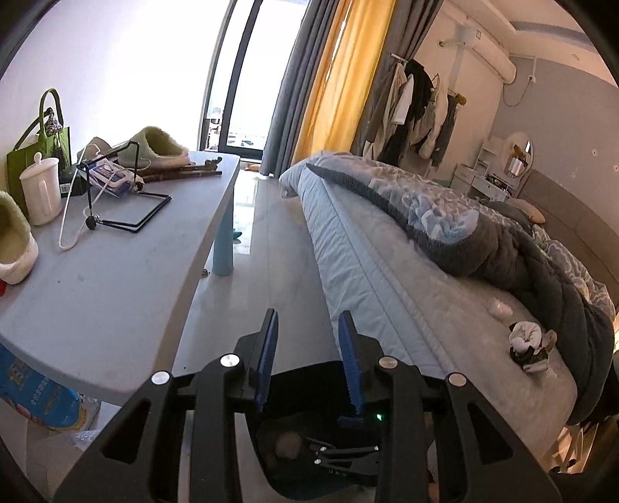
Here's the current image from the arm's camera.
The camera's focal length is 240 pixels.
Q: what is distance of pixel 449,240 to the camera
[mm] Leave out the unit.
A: 404
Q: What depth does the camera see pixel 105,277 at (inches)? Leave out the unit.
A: 7.9
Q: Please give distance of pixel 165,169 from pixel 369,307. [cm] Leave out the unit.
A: 51.5
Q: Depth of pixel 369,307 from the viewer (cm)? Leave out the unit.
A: 44.7
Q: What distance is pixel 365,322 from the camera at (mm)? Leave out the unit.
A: 444
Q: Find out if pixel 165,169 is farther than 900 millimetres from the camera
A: No
